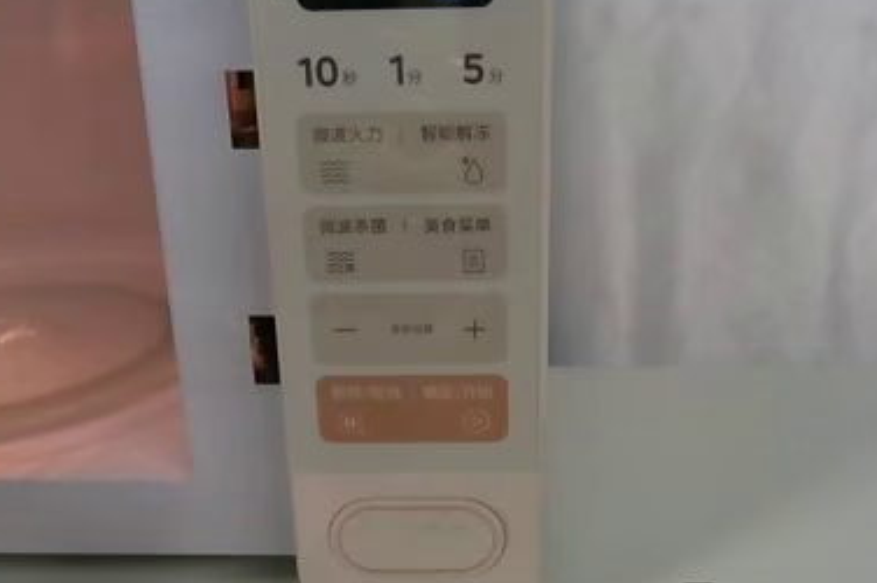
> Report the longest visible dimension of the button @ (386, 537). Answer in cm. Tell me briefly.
I make the button @ (386, 537) about 5.7 cm.
